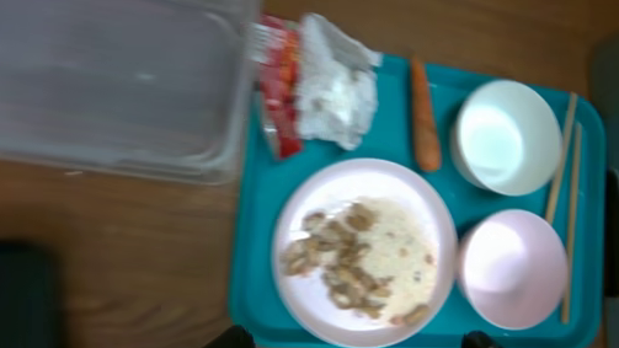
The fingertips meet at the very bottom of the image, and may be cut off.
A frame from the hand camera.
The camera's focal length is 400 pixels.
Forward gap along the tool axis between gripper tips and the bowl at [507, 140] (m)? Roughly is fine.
0.36 meters.

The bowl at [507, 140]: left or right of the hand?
Right.

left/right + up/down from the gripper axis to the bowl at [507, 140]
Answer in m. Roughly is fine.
Right by 0.17 meters, down by 0.06 meters.

